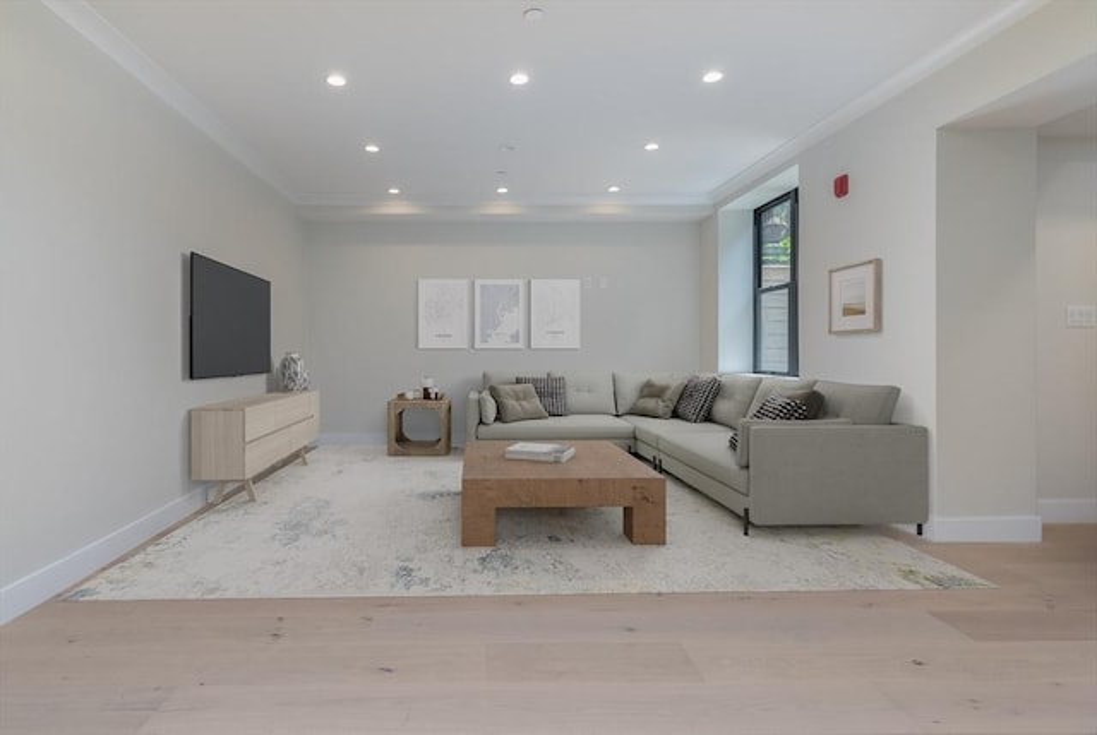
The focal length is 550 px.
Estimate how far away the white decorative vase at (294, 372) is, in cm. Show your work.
Endpoints: (294, 352), (294, 392)
True size ≈ 36.5 cm
Size in pixels = 392 - 352 = 40 px
Distance = focal length × true size / size in pixels = 550 × 36.5 / 40 = 501.9 cm
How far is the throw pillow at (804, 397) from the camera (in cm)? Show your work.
Endpoints: (778, 394), (823, 394)
True size ≈ 29.2 cm
Size in pixels = 823 - 778 = 45 px
Distance = focal length × true size / size in pixels = 550 × 29.2 / 45 = 356.9 cm
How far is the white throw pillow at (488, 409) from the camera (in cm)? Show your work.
Endpoints: (487, 389), (489, 424)
True size ≈ 32.3 cm
Size in pixels = √((489 - 487)² + (424 - 389)²) = 35 px
Distance = focal length × true size / size in pixels = 550 × 32.3 / 35 = 507.6 cm
